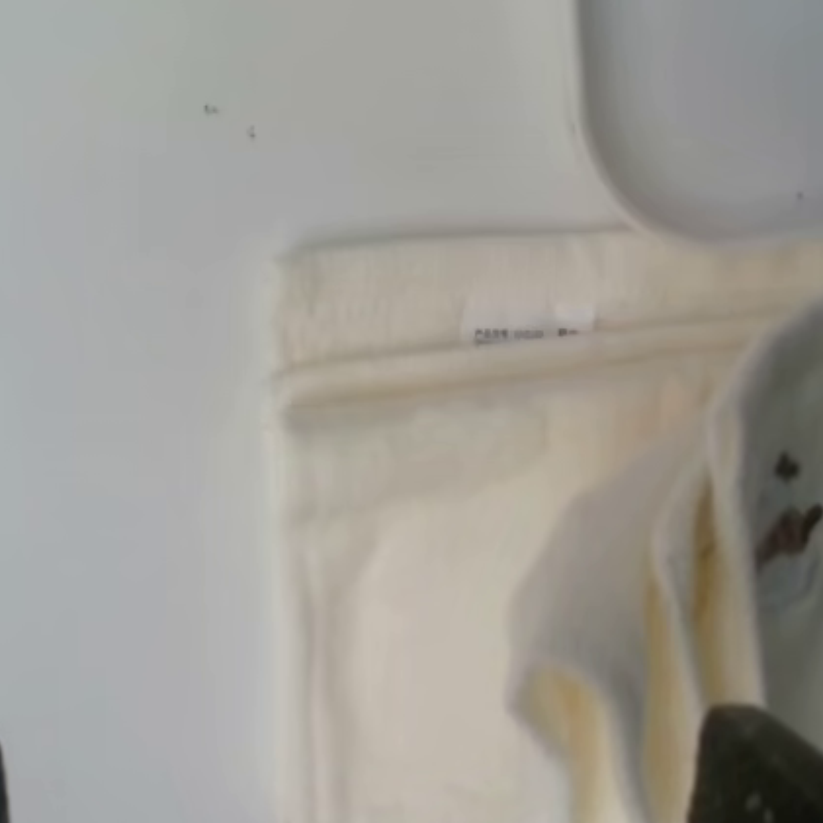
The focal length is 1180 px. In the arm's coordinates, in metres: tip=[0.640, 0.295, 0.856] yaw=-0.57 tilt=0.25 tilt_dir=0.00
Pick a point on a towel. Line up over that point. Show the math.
Towel: pixel (429, 585)
Where the gripper would land: (188, 460)
Offset right in the picture ≈ 0.050 m
Offset up in the picture ≈ -0.031 m
Picture right, in the arm's axes = (cos(yaw), sin(yaw)) = (cos(-0.57), sin(-0.57)) = (0.842, -0.540)
Picture up, in the arm's axes = (-sin(yaw), cos(yaw)) = (0.540, 0.842)
Move = offset right * picture right + offset up * picture up = 0.050 * (0.842, -0.540) + (-0.031) * (0.540, 0.842) = (0.025, -0.053) m
New position = tip + move = (0.640, 0.295) + (0.025, -0.053) = (0.665, 0.242) m
Distance to move = sqrt(0.025^2 + (-0.053)^2) = 0.059 m
Lined up before the move (within 0.02 m)? 0.059 >= 0.02, so no
